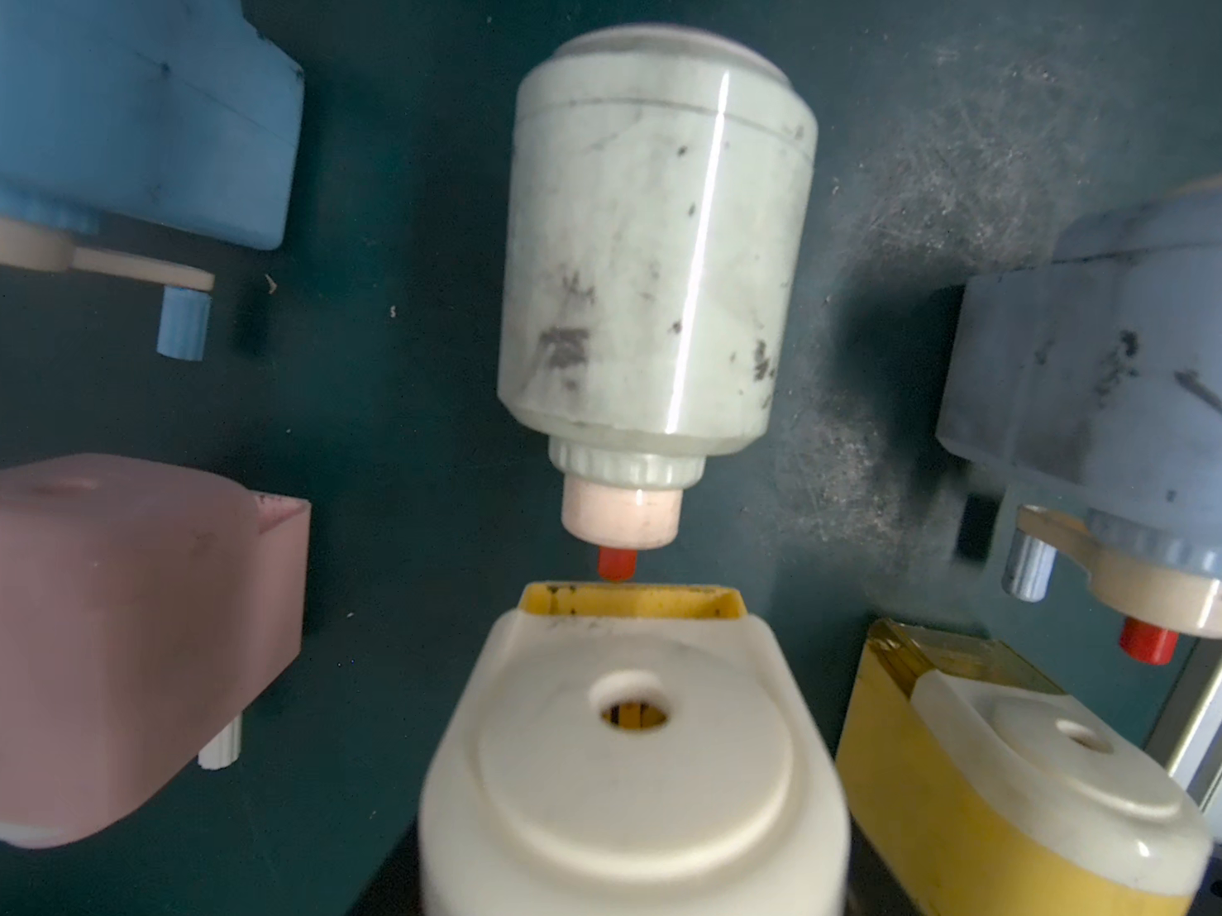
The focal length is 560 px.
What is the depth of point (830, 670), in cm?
19.4
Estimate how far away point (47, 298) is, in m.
0.173
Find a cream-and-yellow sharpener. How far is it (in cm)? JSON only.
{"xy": [633, 802], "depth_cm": 6.0}
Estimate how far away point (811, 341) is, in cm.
17.5
